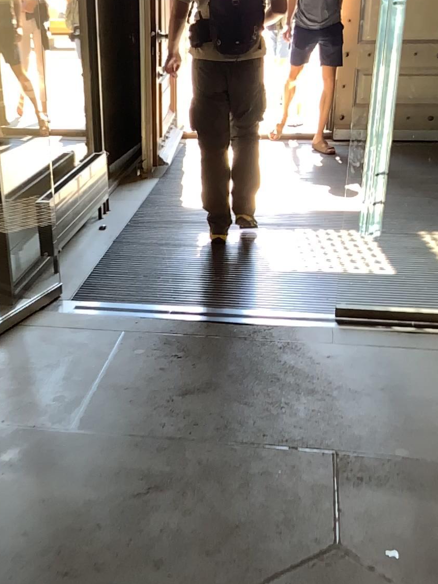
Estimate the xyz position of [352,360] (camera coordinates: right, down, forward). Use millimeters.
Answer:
(527, 273, 3303)

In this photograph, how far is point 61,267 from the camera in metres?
4.26

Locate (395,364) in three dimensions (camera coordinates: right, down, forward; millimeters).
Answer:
(687, 285, 3273)

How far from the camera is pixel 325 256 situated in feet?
14.7

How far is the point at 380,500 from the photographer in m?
2.45

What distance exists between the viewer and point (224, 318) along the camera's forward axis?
3.69 meters

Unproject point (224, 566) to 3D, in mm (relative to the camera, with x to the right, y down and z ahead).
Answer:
(16, 725, 2152)

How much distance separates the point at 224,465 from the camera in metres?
2.60

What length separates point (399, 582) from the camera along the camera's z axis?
211 cm

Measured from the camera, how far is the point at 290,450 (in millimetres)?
2691

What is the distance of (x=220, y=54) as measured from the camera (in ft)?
13.9

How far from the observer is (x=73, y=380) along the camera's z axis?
3.12 metres

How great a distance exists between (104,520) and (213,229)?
7.96ft
